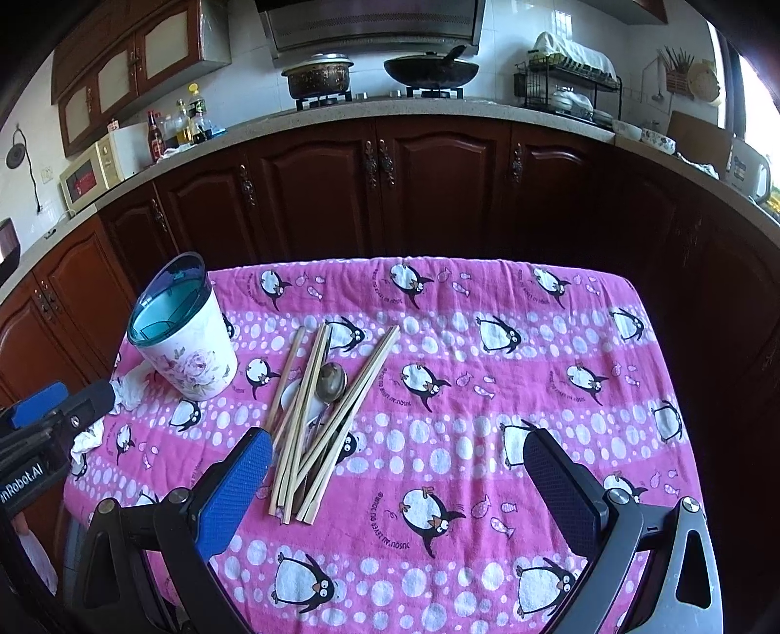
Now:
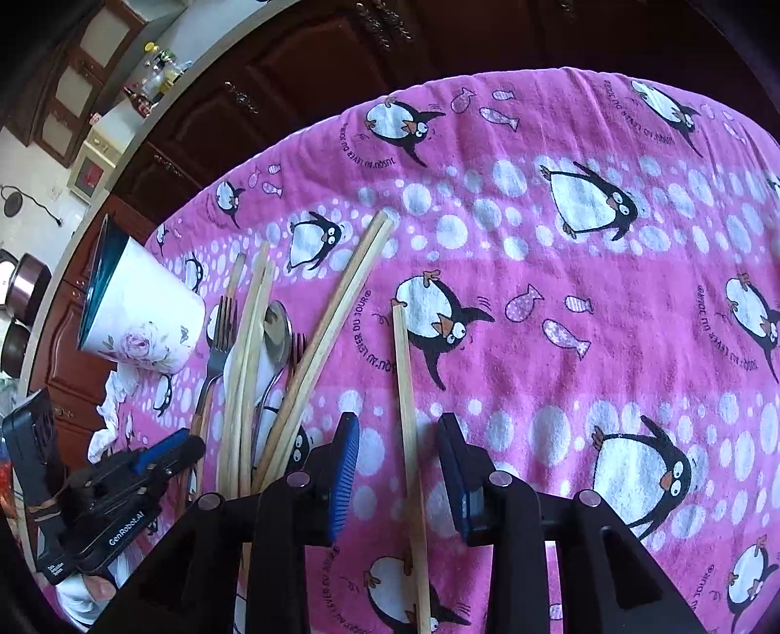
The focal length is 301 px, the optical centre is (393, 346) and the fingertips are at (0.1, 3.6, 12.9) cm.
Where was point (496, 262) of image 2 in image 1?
[451, 361]
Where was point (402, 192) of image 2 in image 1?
[403, 320]
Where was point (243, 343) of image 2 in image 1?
[308, 383]
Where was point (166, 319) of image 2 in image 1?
[222, 354]
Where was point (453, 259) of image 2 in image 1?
[431, 358]
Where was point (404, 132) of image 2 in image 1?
[410, 286]
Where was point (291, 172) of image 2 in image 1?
[333, 287]
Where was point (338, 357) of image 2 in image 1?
[371, 397]
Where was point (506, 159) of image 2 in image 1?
[460, 312]
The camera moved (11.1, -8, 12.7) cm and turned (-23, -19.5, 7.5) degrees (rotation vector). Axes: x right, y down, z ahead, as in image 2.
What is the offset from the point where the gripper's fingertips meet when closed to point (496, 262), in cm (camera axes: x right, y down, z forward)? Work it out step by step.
Same point in image 1: (451, 361)
Lens distortion: small
Without the rotation = (451, 361) rotated by (23, 19.5, -7.5) degrees = (573, 210)
Disparity in x = 573 - 496 = 77 px
Pixels from centre = 573 - 393 = 180 px
Depth = (focal length × move right - pixels from centre × move ahead) / disparity = (301 × 11.1 - 180 × 12.7) / 77 = (3341.1 - 2286) / 77 = 1055.1 / 77 = 13.7 cm
Right of the camera ≈ 5.0 cm
Down from the camera ≈ -4.1 cm
Offset = (right, down, depth) - fingertips = (5.0, -4.1, 13.7) - (0.1, 3.6, 12.9) = (4.9, -7.7, 0.8) cm
Between the fingers? no
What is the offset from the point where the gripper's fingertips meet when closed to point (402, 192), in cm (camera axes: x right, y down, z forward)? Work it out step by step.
Same point in image 1: (403, 320)
Lens distortion: small
Without the rotation = (403, 320) rotated by (23, 19.5, -7.5) degrees = (508, 169)
Disparity in x = 508 - 402 = 106 px
Pixels from centre = 508 - 393 = 115 px
Depth = (focal length × move right - pixels from centre × move ahead) / disparity = (301 × 11.1 - 115 × 12.7) / 106 = (3341.1 - 1460.5) / 106 = 1880.6 / 106 = 17.7 cm
Right of the camera ≈ 0.6 cm
Down from the camera ≈ -10.0 cm
Offset = (right, down, depth) - fingertips = (0.6, -10.0, 17.7) - (0.1, 3.6, 12.9) = (0.5, -13.6, 4.8) cm
Between the fingers? no
